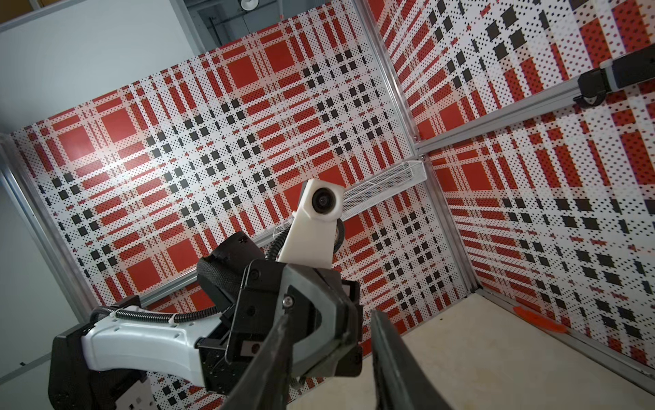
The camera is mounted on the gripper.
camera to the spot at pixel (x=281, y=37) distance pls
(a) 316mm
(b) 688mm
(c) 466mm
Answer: b
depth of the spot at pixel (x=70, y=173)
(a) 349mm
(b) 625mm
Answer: b
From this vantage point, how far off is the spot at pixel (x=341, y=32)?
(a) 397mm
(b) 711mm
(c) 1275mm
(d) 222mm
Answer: b
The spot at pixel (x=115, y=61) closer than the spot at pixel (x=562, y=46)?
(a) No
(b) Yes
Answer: a
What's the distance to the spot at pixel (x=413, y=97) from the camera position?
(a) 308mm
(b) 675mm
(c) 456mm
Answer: b
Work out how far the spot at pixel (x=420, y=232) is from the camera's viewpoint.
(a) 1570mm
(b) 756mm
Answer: b
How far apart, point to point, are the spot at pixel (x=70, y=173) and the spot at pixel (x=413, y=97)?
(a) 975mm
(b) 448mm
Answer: a
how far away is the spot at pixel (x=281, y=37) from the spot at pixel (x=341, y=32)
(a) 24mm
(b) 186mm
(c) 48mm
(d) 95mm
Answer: b
